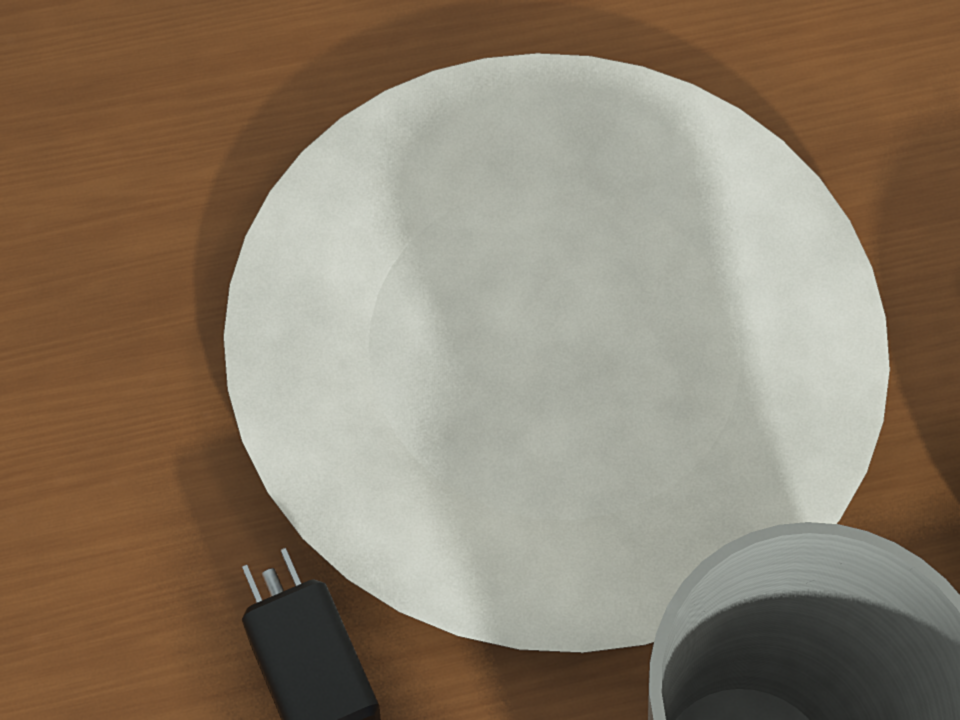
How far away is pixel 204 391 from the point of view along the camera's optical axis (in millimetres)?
552

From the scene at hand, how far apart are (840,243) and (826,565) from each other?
16.7 centimetres

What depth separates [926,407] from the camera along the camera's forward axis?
0.559m

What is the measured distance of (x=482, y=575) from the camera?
51.5 centimetres

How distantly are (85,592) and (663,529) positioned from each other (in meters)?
0.186

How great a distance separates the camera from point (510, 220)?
58.0cm

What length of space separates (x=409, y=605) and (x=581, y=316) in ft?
0.403

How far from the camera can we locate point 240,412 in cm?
53.1

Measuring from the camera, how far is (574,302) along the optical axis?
567 millimetres

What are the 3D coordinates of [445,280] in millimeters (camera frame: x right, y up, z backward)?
(-12, 28, -569)

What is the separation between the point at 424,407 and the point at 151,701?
129mm

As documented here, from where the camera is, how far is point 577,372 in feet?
1.823

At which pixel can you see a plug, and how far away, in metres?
[306,651], 0.477 metres

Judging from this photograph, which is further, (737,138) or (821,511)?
(737,138)

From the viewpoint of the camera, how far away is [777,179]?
57.8cm

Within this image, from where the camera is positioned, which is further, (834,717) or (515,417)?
(515,417)

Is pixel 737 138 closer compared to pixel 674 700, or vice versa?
pixel 674 700

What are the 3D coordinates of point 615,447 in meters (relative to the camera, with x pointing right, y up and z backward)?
(0.045, -0.029, -0.544)
